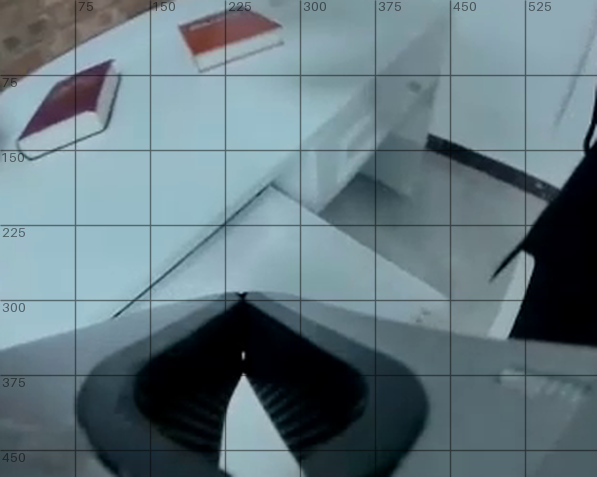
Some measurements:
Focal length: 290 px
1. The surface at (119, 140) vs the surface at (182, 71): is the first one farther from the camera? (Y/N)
N
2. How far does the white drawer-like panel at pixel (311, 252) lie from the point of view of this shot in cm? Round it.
around 40 centimeters
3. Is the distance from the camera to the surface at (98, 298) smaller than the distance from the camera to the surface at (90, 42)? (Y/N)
Y
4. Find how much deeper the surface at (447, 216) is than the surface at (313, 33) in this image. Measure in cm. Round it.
around 77 centimeters
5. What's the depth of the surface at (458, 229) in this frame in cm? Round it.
around 119 centimeters
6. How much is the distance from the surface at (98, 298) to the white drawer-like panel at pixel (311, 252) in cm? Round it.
around 26 centimeters
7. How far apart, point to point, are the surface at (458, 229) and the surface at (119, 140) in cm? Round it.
around 126 centimeters
